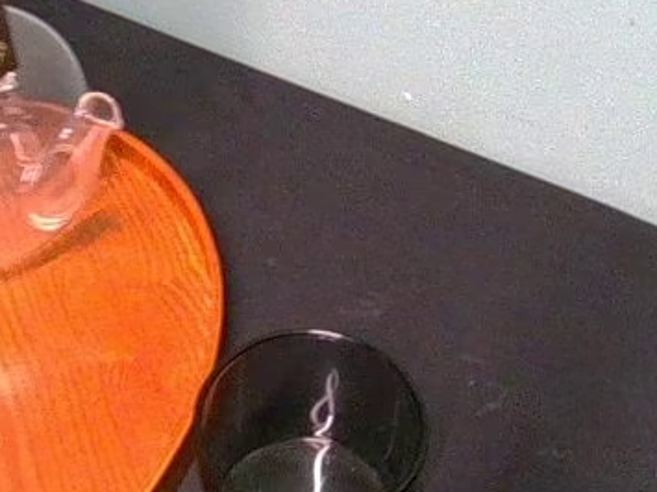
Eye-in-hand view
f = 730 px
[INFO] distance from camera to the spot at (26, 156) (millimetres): 282
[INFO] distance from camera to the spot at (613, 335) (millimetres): 309
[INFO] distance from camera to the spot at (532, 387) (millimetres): 286
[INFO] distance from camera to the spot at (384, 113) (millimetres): 431
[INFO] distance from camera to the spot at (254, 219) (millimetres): 356
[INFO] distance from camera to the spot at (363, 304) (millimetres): 316
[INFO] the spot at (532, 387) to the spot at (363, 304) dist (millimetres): 78
